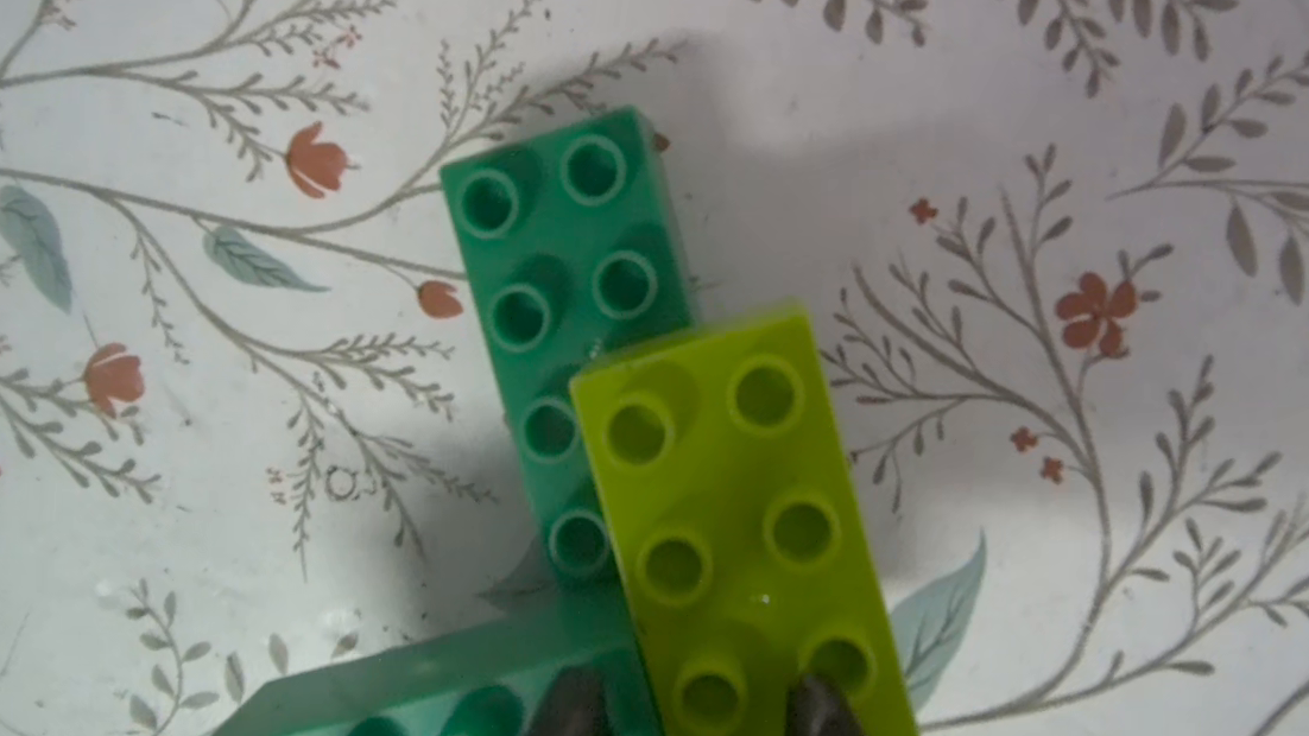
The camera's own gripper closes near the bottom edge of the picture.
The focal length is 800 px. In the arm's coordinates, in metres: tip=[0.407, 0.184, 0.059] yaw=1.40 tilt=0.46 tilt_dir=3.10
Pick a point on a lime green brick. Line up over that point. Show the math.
Lime green brick: pixel (710, 435)
Going straight down, the gripper lands at: (704, 715)
Error right in the image ~ 0.000 m
Error up in the image ~ 0.030 m
Image right, in the arm's axes = (cos(yaw), sin(yaw)) = (cos(1.40), sin(1.40)) = (0.170, 0.985)
Image up, in the arm's axes = (-sin(yaw), cos(yaw)) = (-0.985, 0.170)
Move = error right * image right + error up * image up = 0.000 * (0.170, 0.985) + 0.030 * (-0.985, 0.170) = (-0.030, 0.005) m
Goal = tip + move = (0.407, 0.184) + (-0.030, 0.005) = (0.377, 0.189) m
Distance to move = sqrt((-0.030)**2 + 0.005**2) = 0.030 m
Lined up before moving (within 0.02 m)? 0.030 >= 0.02, so no
